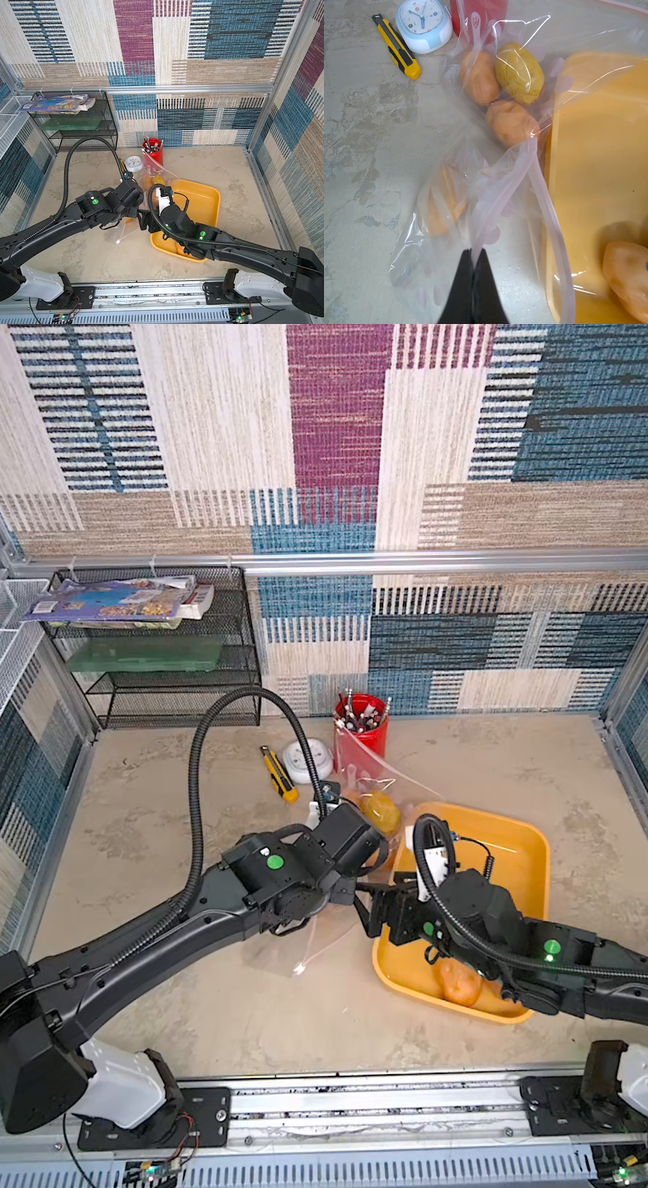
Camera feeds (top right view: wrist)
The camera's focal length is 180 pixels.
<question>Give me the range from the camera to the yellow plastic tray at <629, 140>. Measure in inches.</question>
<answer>13.0 in</answer>
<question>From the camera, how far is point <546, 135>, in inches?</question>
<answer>10.6 in</answer>
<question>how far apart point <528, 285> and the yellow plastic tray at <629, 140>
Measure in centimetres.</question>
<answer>28.3 cm</answer>
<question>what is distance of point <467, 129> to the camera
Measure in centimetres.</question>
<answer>32.0 cm</answer>
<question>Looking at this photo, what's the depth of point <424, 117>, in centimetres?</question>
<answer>32.1 cm</answer>
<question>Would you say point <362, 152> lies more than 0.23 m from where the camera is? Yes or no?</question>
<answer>yes</answer>
